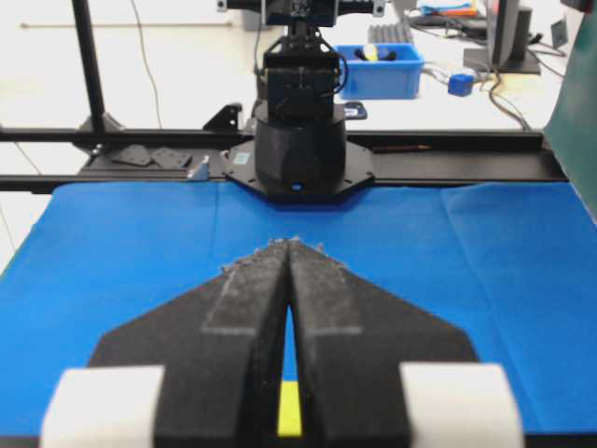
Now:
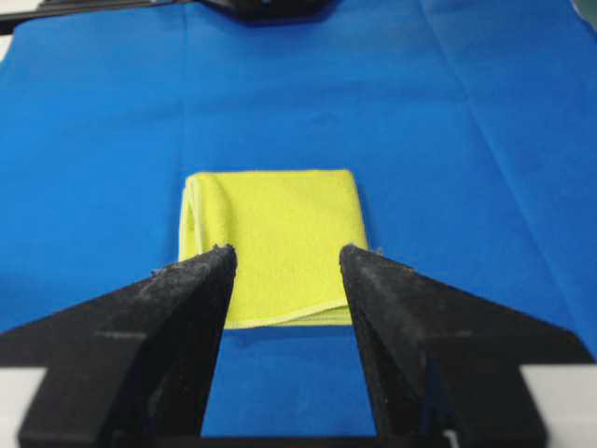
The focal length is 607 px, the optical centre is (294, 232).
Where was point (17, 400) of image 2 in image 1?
on the gripper
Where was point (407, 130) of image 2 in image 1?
hidden
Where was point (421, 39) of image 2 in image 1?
[443, 238]
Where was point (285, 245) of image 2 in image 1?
out of view
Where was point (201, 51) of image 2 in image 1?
[229, 230]
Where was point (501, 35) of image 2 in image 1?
[521, 241]
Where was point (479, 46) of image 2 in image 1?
[500, 250]
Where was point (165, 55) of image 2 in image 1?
[194, 231]
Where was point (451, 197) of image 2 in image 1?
hidden
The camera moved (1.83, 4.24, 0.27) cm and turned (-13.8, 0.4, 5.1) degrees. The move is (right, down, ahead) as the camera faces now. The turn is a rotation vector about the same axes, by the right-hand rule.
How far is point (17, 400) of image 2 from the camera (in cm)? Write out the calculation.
Same point in image 1: it moves with the camera, so can't triangulate
Depth: about 7.7 cm
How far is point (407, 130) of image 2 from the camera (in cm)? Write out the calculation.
Same point in image 1: hidden, so can't triangulate
Depth: about 58.2 cm
